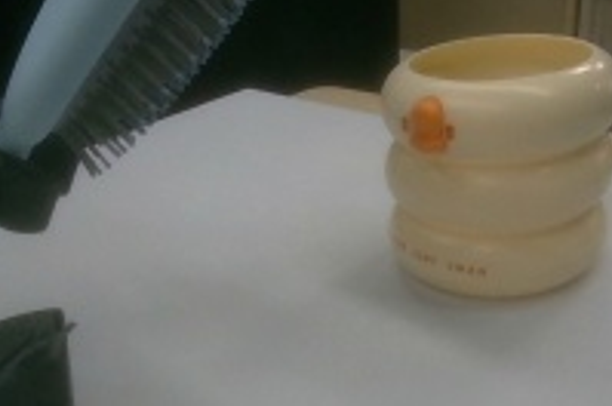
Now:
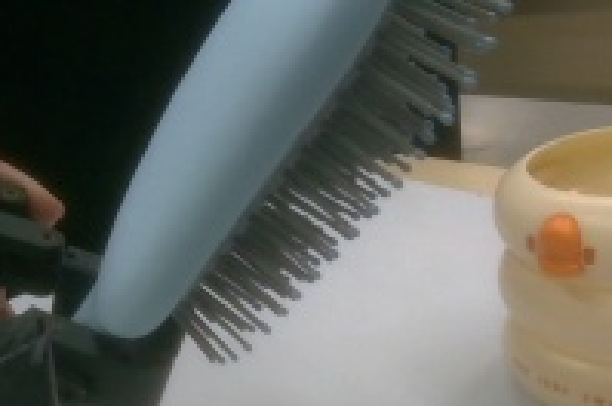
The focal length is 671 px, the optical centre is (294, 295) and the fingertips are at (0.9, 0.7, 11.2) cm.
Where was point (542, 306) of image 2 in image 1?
[418, 188]
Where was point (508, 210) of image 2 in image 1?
[391, 100]
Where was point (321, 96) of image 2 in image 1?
out of view
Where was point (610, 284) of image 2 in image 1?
[470, 161]
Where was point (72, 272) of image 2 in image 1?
out of view
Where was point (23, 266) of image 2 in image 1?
out of view
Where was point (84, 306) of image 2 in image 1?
out of view
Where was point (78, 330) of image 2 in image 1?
out of view
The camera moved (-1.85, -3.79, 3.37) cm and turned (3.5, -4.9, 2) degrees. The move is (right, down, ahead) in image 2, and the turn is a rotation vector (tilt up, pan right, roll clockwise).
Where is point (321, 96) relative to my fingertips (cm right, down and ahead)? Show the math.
In image 1: out of view, so can't triangulate
Estimated depth ~ 12.0 cm
Right of the camera = (x - centre x) * depth / focal length = (321 - 294) * 12.0 / 671 = 0.5 cm
Down from the camera = (y - centre y) * depth / focal length = (96 - 295) * 12.0 / 671 = -3.6 cm
Offset = (right, down, depth) - fingertips = (0.5, -3.6, 12.0) - (0.9, 0.7, 11.2) = (-0.4, -4.3, 0.8) cm
Between the fingers? no
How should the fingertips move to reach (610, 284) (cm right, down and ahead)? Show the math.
In image 1: (470, 161)
Lens distortion: small
Corrected for the turn = (470, 161) rotated by (-3.5, 4.9, -2) degrees = (526, 193)
Disparity in y = 193 - 284 = -91 px
Pixels from centre = 193 - 295 = -102 px
Depth = (focal length * move down - pixels from centre * move ahead) / disparity = (671 * (-3.79) - (-102) * 3.37) / (-91) = (-2543.09 - (-343.74)) / (-91) = -2199.35 / (-91) = 24.2 cm
Right of the camera = (x - centre x) * depth / focal length = (610 - 294) * 24.2 / 671 = 11.4 cm
Down from the camera = (y - centre y) * depth / focal length = (284 - 295) * 24.2 / 671 = -0.4 cm
Offset = (right, down, depth) - fingertips = (11.4, -0.4, 24.2) - (0.9, 0.7, 11.2) = (10.5, -1.1, 13.0) cm
Between the fingers? no
